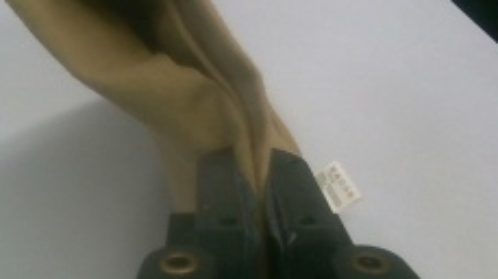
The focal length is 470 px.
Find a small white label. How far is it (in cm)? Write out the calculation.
Location: (338, 186)
Edge pixels: (324, 168), (348, 204)
Apparent span = √((348 − 324)² + (204 − 168)²) = 43 px
Actual span ≈ 2.4 cm
Distance = focal length × actual span ÷ apparent span = 470 × 2.4 ÷ 43 = 26.2 cm
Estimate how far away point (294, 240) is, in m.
0.078
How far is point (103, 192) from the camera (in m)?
0.208
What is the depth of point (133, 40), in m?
0.114
